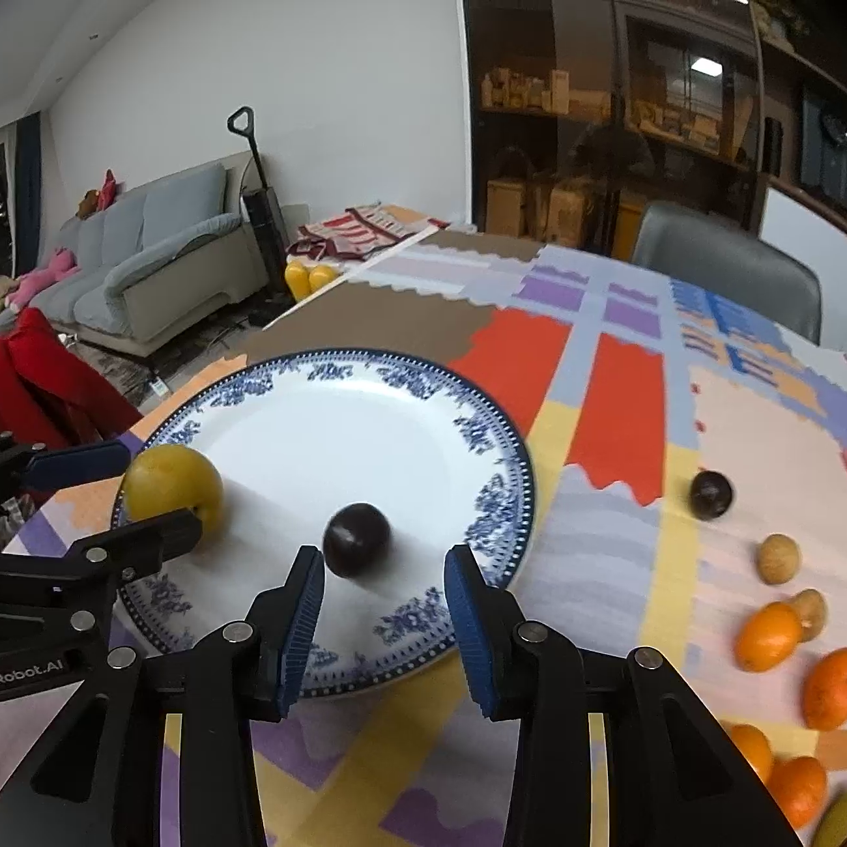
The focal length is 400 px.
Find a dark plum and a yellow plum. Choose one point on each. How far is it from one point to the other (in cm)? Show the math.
Dark plum: pixel (357, 539), depth ≈ 14.7 cm
Yellow plum: pixel (174, 486), depth ≈ 15.1 cm
Difference in the image plane ≈ 7.9 cm
Depth difference = 15.1 - 14.7 = 0.4 cm
Total distance = √(difference in the image plane² + depth difference²) = √(7.9² + 0.4²) = 7.9 cm
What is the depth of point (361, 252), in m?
1.153
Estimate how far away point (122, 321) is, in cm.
138.6
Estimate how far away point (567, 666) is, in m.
0.064
